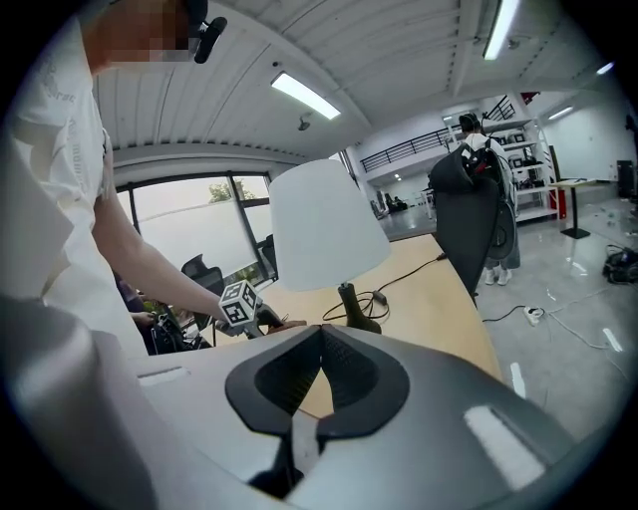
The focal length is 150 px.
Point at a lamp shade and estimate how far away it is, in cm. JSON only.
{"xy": [324, 230], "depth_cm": 18.7}
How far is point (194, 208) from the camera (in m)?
1.938
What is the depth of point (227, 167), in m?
2.277
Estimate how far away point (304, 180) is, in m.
0.196
